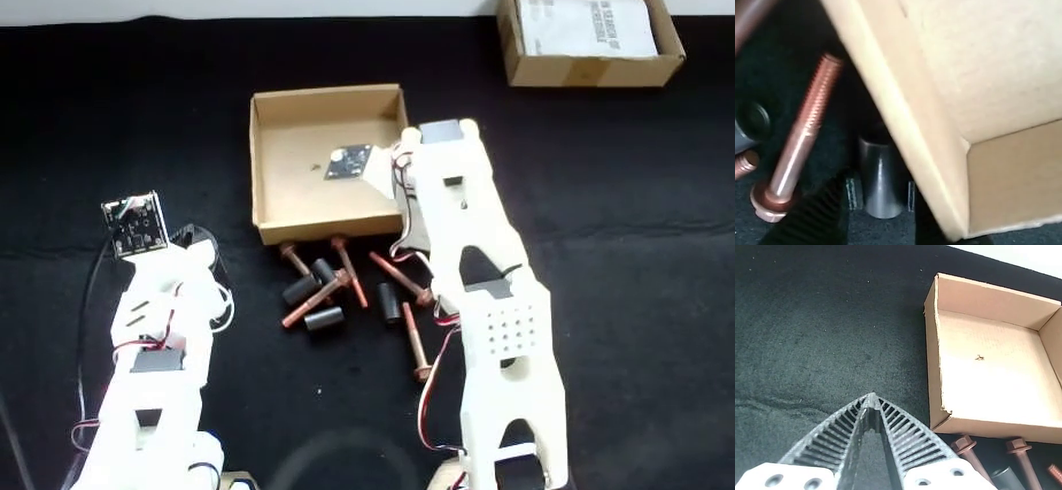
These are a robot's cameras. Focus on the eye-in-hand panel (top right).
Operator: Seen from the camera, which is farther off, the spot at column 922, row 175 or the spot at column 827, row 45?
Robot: The spot at column 827, row 45
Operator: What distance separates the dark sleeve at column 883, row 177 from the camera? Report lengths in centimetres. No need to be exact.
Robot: 11cm
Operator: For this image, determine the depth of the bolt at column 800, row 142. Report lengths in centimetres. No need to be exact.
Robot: 11cm
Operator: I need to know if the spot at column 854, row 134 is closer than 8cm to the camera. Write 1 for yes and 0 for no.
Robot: 0
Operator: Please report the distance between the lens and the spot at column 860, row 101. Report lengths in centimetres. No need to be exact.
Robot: 12cm
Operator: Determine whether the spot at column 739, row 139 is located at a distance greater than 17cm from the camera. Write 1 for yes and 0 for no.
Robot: 0
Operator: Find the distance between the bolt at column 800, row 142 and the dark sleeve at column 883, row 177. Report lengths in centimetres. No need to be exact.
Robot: 3cm
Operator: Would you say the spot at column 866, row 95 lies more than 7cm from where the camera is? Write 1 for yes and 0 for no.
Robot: 1
